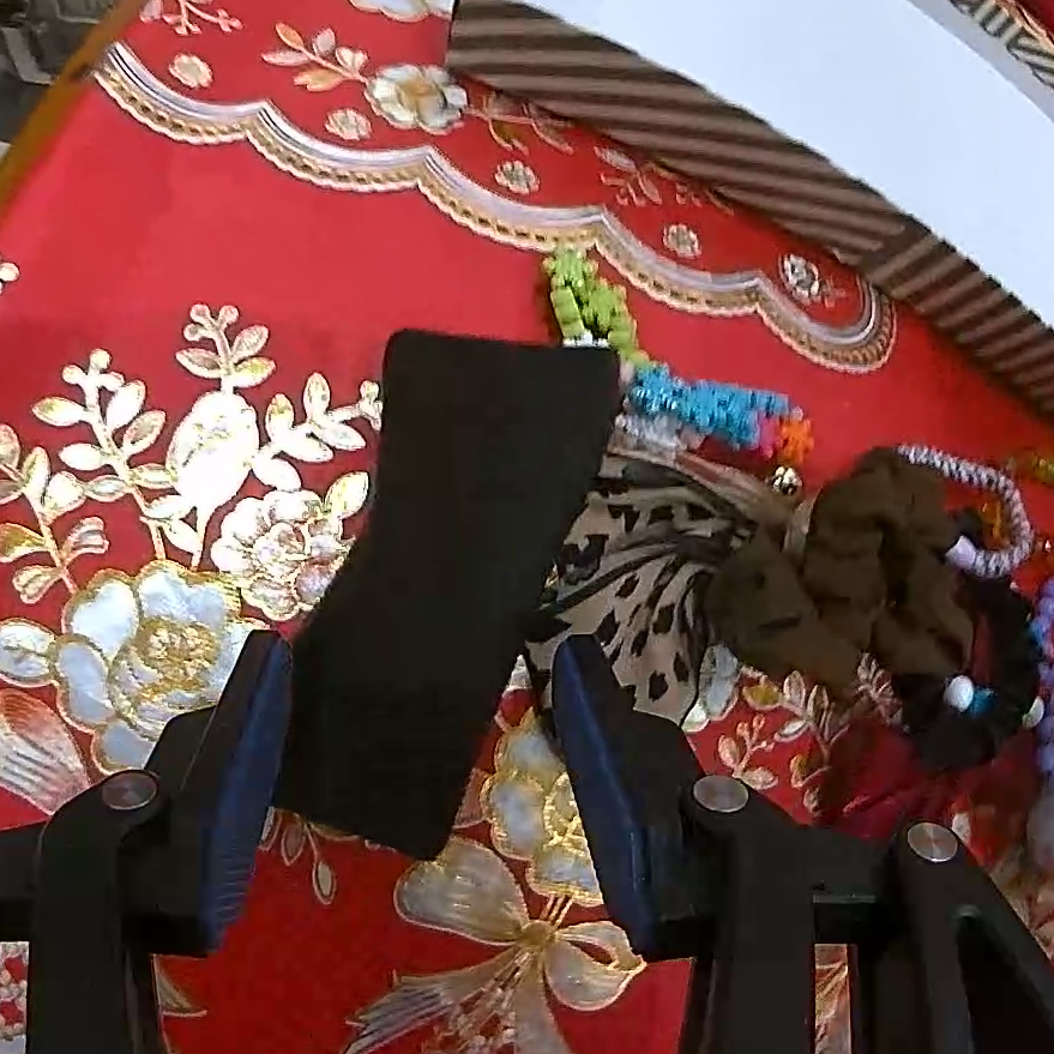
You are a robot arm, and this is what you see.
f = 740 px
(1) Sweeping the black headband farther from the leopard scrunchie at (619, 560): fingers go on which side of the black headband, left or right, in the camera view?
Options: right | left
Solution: right
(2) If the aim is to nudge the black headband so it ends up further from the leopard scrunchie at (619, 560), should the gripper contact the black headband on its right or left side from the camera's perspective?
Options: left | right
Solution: right
